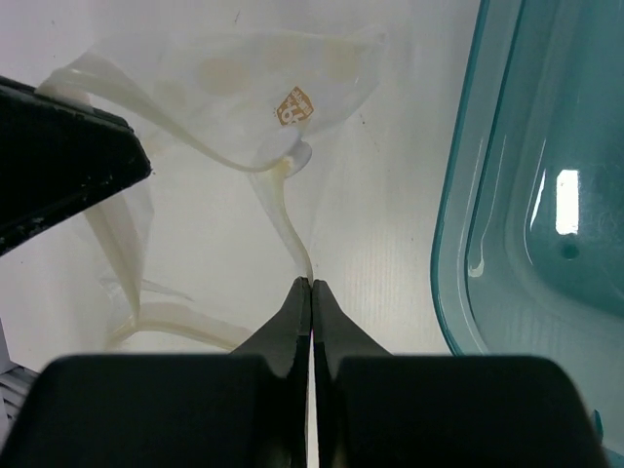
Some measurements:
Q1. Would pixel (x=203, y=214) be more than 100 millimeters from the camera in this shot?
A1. yes

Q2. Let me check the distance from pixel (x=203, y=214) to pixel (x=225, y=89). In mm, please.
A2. 104

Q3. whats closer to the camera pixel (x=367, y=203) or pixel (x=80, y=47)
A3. pixel (x=367, y=203)

